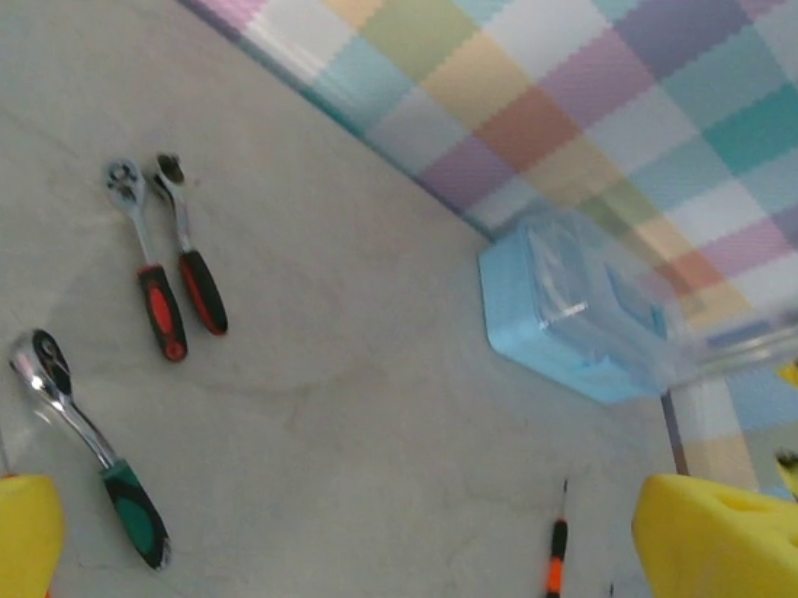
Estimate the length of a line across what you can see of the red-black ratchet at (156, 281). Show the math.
Actual size: about 15.1 cm
Edge pixels: (118, 159), (181, 359)
Apparent size = sqrt((181 - 118)^2 + (359 - 159)^2) = 210 px
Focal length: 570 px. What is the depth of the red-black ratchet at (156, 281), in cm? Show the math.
Distance = focal length * actual size / apparent size = 570 * 15.1 / 210 = 41.0 cm
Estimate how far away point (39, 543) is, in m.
0.088
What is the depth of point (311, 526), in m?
0.400
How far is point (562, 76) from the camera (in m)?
0.587
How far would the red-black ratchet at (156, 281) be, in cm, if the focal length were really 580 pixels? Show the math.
Distance = focal length * actual size / apparent size = 580 * 15.1 / 210 = 41.7 cm
